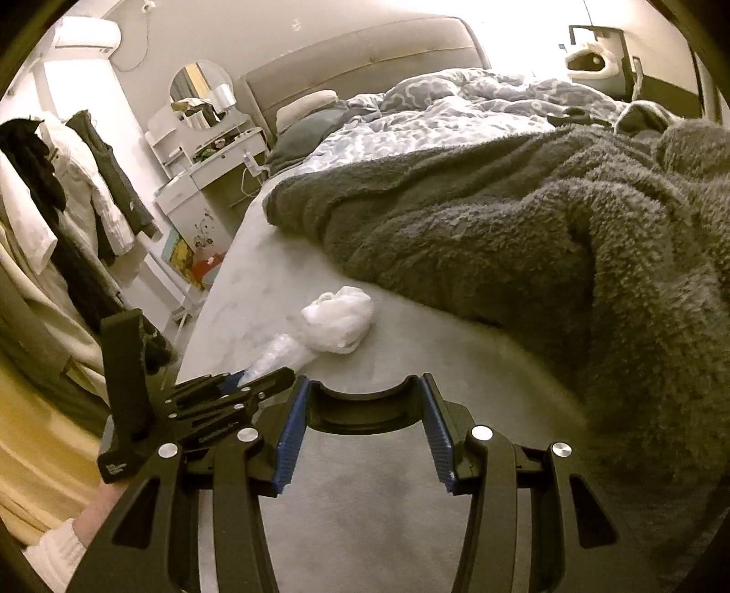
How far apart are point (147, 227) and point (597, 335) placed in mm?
1304

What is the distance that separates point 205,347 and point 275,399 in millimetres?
193

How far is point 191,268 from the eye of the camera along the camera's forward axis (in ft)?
4.933

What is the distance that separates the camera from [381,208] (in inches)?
12.14

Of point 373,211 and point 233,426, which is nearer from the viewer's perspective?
point 233,426

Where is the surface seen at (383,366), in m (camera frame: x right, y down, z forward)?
(0.015, 0.047, 0.221)

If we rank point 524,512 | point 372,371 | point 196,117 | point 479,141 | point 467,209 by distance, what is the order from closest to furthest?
1. point 524,512
2. point 467,209
3. point 372,371
4. point 479,141
5. point 196,117

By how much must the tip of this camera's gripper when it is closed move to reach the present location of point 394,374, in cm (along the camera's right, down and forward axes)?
(2.3, 1.5, 8.2)

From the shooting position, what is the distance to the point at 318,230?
1.118ft

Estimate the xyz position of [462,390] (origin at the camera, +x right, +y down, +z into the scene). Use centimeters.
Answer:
(6.8, 5.7, 17.9)

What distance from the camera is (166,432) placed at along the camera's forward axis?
0.417ft

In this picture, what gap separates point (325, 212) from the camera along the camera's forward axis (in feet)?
1.046

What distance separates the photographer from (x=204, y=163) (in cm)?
125.0

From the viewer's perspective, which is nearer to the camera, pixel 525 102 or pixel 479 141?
pixel 479 141

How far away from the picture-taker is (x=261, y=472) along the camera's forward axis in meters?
0.060

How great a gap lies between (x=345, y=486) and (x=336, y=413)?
3.58 inches

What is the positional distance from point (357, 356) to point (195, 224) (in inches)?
66.55

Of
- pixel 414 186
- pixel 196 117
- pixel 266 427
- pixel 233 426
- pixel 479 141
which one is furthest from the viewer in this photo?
pixel 196 117

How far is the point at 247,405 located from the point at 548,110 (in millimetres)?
1003

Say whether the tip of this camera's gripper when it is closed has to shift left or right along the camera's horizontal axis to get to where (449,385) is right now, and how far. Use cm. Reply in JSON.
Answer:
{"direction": "right", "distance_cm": 5.9}

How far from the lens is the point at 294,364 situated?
0.239 metres

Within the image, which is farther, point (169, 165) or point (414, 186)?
point (169, 165)

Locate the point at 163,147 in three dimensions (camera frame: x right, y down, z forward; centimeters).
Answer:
(-132.6, -106.1, 126.8)

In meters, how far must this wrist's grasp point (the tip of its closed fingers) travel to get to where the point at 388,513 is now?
0.092

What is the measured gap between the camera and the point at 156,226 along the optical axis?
905 millimetres

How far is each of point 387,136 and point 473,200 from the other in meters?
0.617

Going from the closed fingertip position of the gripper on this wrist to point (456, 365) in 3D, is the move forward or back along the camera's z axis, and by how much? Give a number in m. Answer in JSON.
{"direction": "forward", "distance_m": 0.066}
